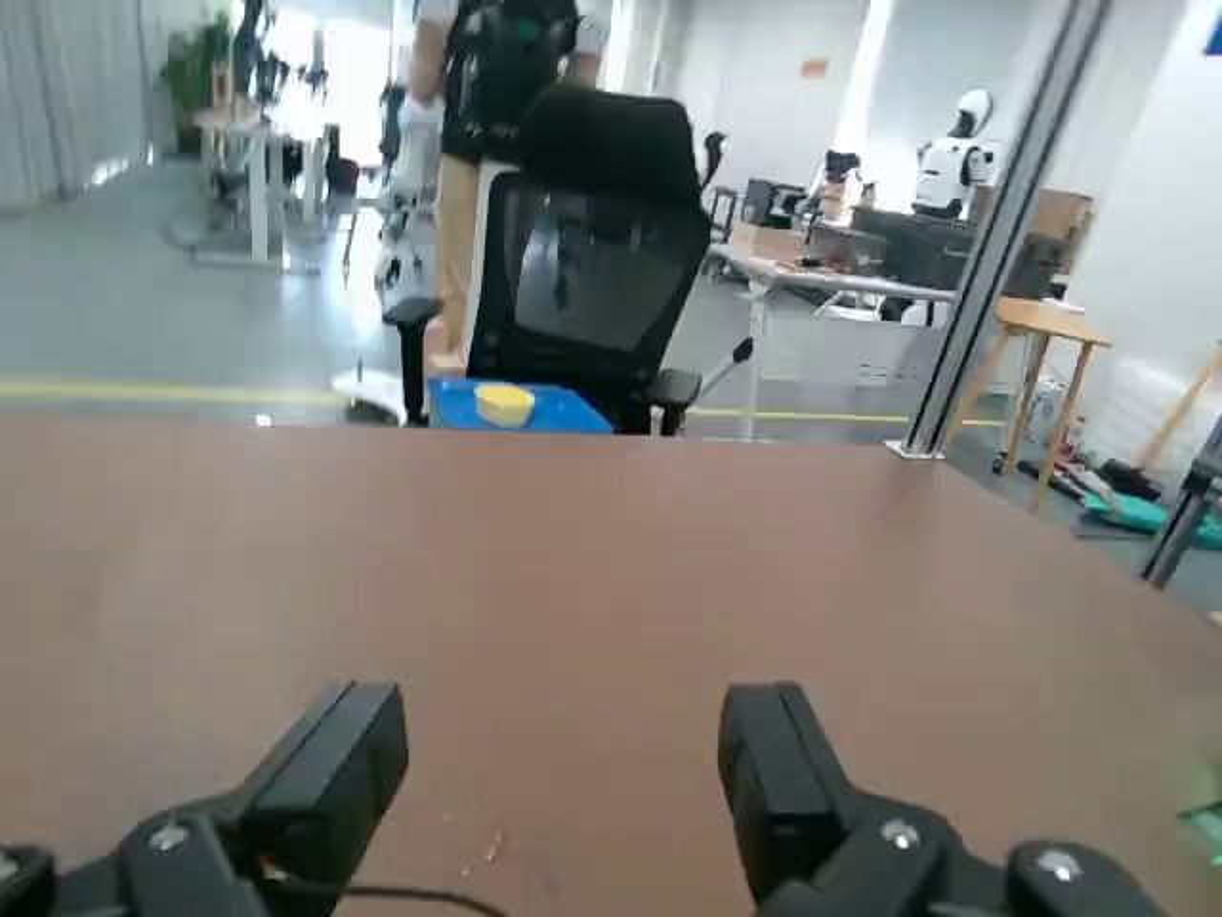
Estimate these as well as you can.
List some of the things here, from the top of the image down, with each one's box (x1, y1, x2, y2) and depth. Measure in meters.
1. green potted plant: [160, 13, 233, 155], 4.670 m
2. black office chair: [388, 88, 710, 436], 1.637 m
3. white humanoid robot: [913, 90, 995, 220], 3.648 m
4. white desk: [195, 107, 323, 269], 3.932 m
5. black office chair: [701, 132, 727, 193], 5.096 m
6. cardboard box: [972, 187, 1094, 273], 3.710 m
7. cardboard box: [731, 222, 804, 262], 2.657 m
8. white desk: [710, 245, 957, 441], 2.518 m
9. wooden stool: [945, 298, 1111, 512], 2.540 m
10. blue tray: [428, 378, 613, 436], 1.432 m
11. yellow bowl: [475, 384, 535, 430], 1.378 m

